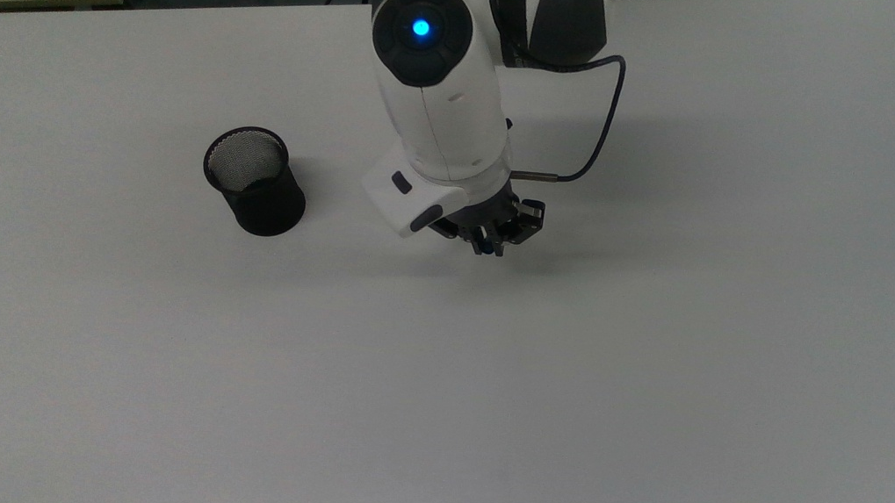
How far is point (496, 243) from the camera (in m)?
0.815
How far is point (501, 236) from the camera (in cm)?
79.8
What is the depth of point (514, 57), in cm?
60.9
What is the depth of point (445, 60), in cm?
51.6
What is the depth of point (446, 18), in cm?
52.0
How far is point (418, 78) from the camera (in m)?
0.519
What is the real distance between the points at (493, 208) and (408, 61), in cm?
20.6
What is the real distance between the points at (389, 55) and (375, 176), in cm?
15.2
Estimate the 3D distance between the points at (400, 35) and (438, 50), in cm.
2.9
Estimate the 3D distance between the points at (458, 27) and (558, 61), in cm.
11.1
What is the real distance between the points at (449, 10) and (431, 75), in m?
0.046
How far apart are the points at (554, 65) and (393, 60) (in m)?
0.156
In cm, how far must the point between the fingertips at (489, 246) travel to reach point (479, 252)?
1.6
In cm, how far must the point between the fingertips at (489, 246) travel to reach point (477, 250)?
2.0
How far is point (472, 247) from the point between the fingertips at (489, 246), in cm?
2.7
